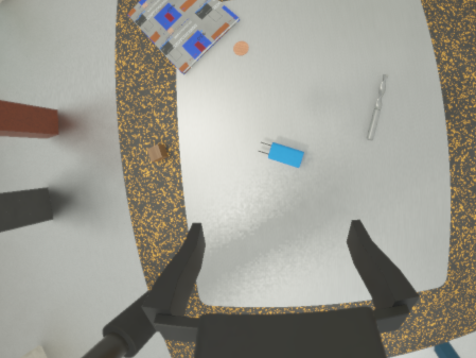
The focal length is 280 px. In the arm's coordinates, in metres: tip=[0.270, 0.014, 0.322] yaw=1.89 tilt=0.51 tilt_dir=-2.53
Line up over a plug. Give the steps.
Plug: at (284, 154)
Spot straight below the gripper: (293, 187)
Gap right in the picture ≈ -0.011 m
Gap up in the picture ≈ 0.049 m
Picture right, in the arm's axes = (cos(yaw), sin(yaw)) = (cos(1.89), sin(1.89)) = (-0.314, 0.949)
Picture up, in the arm's axes = (-sin(yaw), cos(yaw)) = (-0.949, -0.314)
Move = gap right × picture right + gap up × picture up = -0.011 × (-0.314, 0.949) + 0.049 × (-0.949, -0.314) = (-0.043, -0.026) m
Target = tip + move = (0.270, 0.014) + (-0.043, -0.026) = (0.227, -0.012) m
Distance to move = √((-0.043)² + (-0.026)²) = 0.050 m
Lined up before the move (within 0.02 m)? 0.050 ≥ 0.02, so no
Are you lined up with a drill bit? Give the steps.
Drill bit: at (376, 109)
Spot straight below the gripper: (293, 187)
Gap right in the picture ≈ 0.124 m
Gap up in the picture ≈ 0.113 m
Picture right, in the arm's axes = (cos(yaw), sin(yaw)) = (cos(1.89), sin(1.89)) = (-0.314, 0.949)
Picture up, in the arm's axes = (-sin(yaw), cos(yaw)) = (-0.949, -0.314)
Move = gap right × picture right + gap up × picture up = 0.124 × (-0.314, 0.949) + 0.113 × (-0.949, -0.314) = (-0.146, 0.082) m
Target = tip + move = (0.270, 0.014) + (-0.146, 0.082) = (0.124, 0.096) m
Distance to move = √((-0.146)² + 0.082²) = 0.167 m
Lined up (within 0.02 m)? 0.167 ≥ 0.02, so no
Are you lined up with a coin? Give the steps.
Coin: at (241, 48)
Spot straight below the gripper: (293, 187)
Gap right in the picture ≈ -0.079 m
Gap up in the picture ≈ 0.216 m
Picture right, in the arm's axes = (cos(yaw), sin(yaw)) = (cos(1.89), sin(1.89)) = (-0.314, 0.949)
Picture up, in the arm's axes = (-sin(yaw), cos(yaw)) = (-0.949, -0.314)
Move = gap right × picture right + gap up × picture up = -0.079 × (-0.314, 0.949) + 0.216 × (-0.949, -0.314) = (-0.180, -0.143) m
Target = tip + move = (0.270, 0.014) + (-0.180, -0.143) = (0.090, -0.129) m
Distance to move = √((-0.180)² + (-0.143)²) = 0.230 m
Lined up (within 0.02 m)? 0.230 ≥ 0.02, so no
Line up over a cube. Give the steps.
Cube: at (157, 153)
Spot straight below the gripper: (293, 187)
Gap right in the picture ≈ -0.209 m
Gap up in the picture ≈ 0.051 m
Picture right, in the arm's axes = (cos(yaw), sin(yaw)) = (cos(1.89), sin(1.89)) = (-0.314, 0.949)
Picture up, in the arm's axes = (-sin(yaw), cos(yaw)) = (-0.949, -0.314)
Move = gap right × picture right + gap up × picture up = -0.209 × (-0.314, 0.949) + 0.051 × (-0.949, -0.314) = (0.017, -0.214) m
Target = tip + move = (0.270, 0.014) + (0.017, -0.214) = (0.287, -0.200) m
Distance to move = √(0.017² + (-0.214)²) = 0.215 m
Lined up before the move (within 0.02 m)? 0.215 ≥ 0.02, so no
